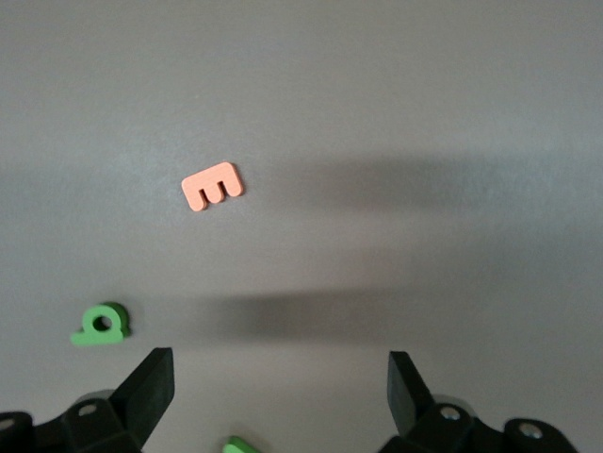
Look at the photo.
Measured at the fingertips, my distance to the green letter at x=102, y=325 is 13.1 centimeters.
